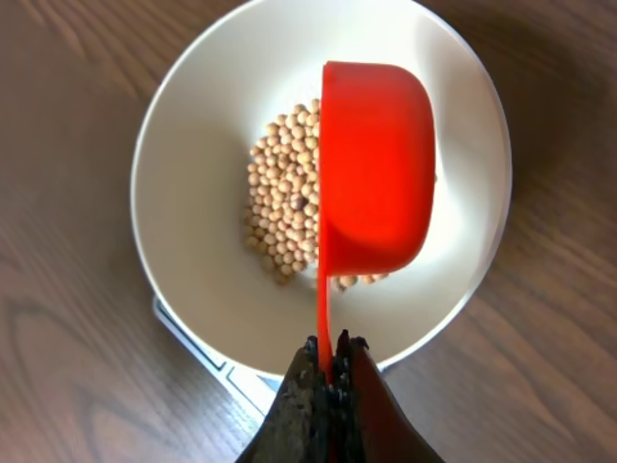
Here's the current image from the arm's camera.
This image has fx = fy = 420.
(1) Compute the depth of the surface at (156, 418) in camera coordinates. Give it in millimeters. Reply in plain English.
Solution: The camera sees the surface at (156, 418) at a depth of 309 mm.
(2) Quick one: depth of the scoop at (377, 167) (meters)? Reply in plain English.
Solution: The distance from the camera to the scoop at (377, 167) is 0.094 m.
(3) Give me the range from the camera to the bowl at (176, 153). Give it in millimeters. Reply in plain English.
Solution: The depth of the bowl at (176, 153) is 215 mm.
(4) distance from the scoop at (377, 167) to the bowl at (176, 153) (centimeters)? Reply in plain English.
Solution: Taking depth into account, the scoop at (377, 167) and the bowl at (176, 153) are 14.9 cm apart.
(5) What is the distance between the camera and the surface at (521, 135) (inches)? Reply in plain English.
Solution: From where the picture was taken, the surface at (521, 135) is about 9.3 in away.
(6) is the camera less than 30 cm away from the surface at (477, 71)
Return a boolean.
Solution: true
